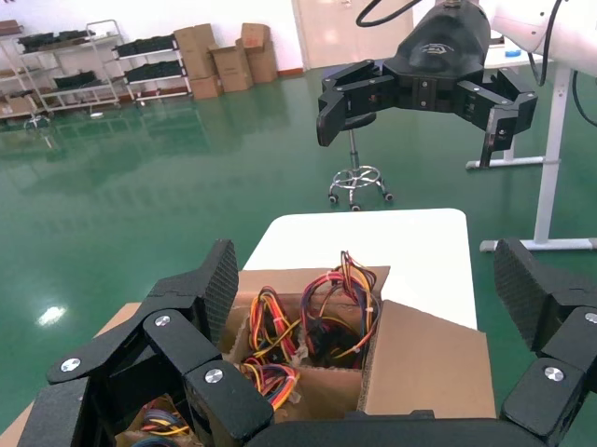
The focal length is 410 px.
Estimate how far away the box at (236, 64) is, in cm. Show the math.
Real span ~ 38.7 cm
Edges: (217, 71), (247, 61)
Span in pixels = sqrt((247 - 217)**2 + (71 - 61)**2) = 32 px
Depth = focal length * real span / span in pixels = 410 * 38.7 / 32 = 495.8 cm
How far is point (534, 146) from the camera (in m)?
2.740
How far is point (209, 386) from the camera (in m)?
0.084
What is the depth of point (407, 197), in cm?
239.2
